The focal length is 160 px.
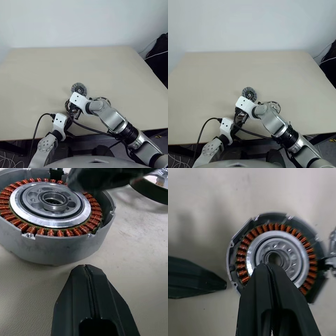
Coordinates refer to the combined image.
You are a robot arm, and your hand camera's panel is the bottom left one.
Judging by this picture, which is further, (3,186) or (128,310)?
(3,186)

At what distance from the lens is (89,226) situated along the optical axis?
101 mm

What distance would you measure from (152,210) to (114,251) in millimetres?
83

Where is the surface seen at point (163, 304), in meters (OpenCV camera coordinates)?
(0.050, 0.033, 0.100)

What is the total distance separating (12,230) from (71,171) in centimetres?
4.6

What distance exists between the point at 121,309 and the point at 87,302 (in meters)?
0.014

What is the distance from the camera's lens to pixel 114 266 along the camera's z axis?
0.111 meters

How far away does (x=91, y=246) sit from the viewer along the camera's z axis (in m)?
0.099

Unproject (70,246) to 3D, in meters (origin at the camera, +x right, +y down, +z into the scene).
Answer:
(-0.008, -0.003, 0.089)

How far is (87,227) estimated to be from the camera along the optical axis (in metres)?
0.100

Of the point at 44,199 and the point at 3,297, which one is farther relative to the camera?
the point at 44,199

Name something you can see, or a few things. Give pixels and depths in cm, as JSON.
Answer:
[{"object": "motor housing", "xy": [43, 219], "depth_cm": 9.0}]

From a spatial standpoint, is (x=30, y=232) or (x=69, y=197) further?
(x=69, y=197)

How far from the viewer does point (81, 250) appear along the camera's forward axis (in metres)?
0.096

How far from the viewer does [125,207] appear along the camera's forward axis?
0.163 metres

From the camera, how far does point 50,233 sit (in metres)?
0.083

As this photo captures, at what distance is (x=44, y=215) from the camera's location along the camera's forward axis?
9.4cm
